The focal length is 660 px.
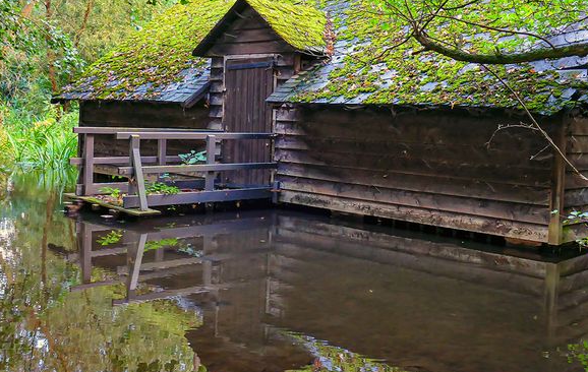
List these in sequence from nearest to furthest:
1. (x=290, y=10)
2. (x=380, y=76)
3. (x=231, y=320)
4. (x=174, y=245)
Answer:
(x=231, y=320) → (x=174, y=245) → (x=380, y=76) → (x=290, y=10)

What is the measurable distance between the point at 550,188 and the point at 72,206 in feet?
28.5

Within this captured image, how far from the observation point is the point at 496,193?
10371 millimetres

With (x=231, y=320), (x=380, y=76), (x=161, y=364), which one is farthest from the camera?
(x=380, y=76)

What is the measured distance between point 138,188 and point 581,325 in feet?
25.7

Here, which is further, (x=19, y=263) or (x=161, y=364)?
(x=19, y=263)

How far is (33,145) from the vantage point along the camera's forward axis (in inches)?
828

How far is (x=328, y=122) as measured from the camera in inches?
504

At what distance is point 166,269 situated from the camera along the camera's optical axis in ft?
26.1

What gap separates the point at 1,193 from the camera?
14365 millimetres

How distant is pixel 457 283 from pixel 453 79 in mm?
4187

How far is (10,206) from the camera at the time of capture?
1256 cm

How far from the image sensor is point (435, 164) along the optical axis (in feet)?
36.6

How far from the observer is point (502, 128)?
33.8 feet

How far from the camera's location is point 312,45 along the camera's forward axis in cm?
1343

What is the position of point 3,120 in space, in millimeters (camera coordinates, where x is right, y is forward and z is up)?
(-10191, 22739, 2302)

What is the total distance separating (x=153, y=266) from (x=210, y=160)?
504 cm

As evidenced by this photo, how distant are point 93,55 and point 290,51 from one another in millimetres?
13963

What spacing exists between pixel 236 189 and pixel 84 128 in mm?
3216

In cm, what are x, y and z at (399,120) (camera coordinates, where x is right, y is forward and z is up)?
(186, 1165, 116)

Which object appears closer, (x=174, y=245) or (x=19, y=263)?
(x=19, y=263)

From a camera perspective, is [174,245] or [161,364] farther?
[174,245]

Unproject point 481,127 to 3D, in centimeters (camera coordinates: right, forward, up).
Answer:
(301, 1059, 94)
